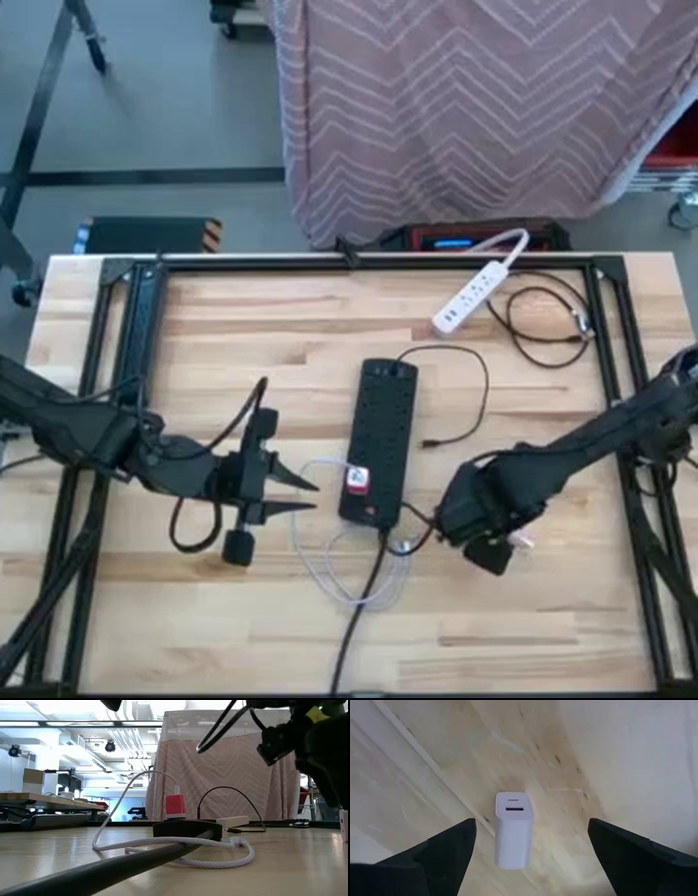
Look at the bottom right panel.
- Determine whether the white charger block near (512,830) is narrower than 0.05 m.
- yes
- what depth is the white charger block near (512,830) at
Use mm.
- approximately 121 mm
